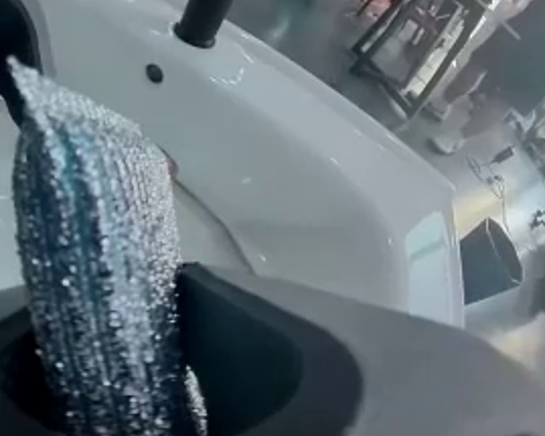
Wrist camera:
* **depth reading for pixel (290, 120) (cm):** 28.5
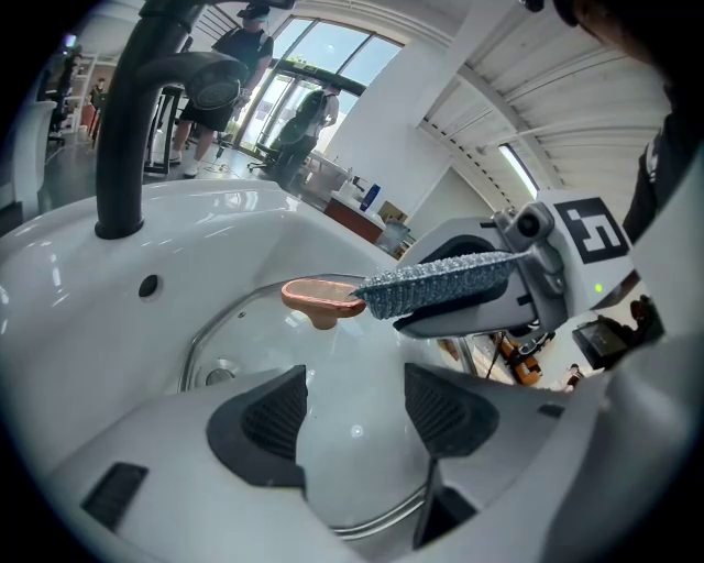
* **depth reading for pixel (381, 430) (cm):** 16.6
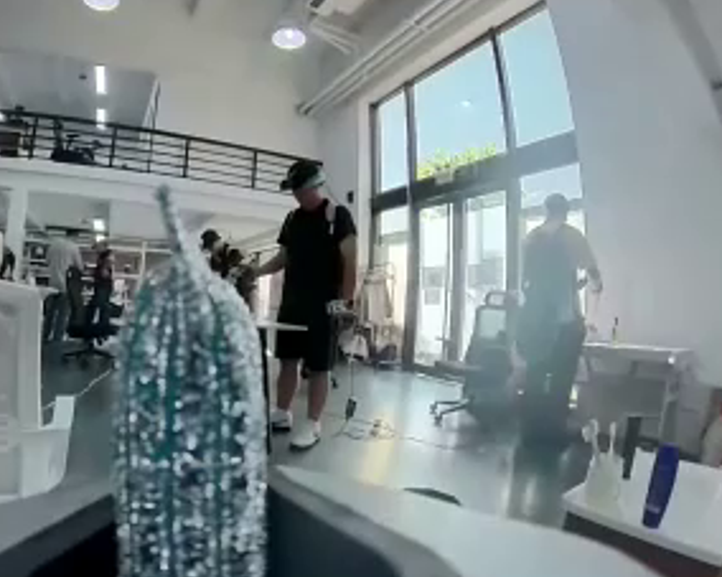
* **depth reading for pixel (385, 306) (cm):** 551.1
